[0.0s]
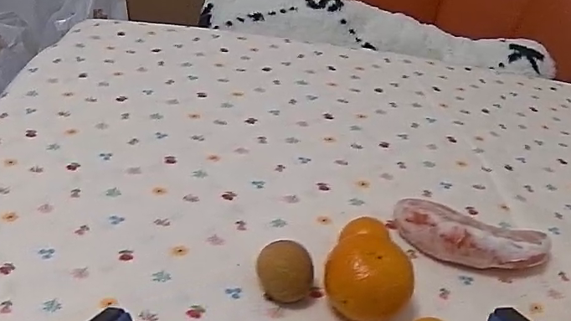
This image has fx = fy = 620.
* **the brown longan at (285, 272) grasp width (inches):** 1.0
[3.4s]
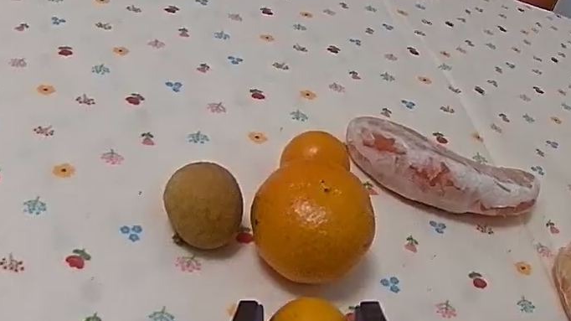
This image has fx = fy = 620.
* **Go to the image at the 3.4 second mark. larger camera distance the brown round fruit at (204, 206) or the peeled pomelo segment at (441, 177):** peeled pomelo segment
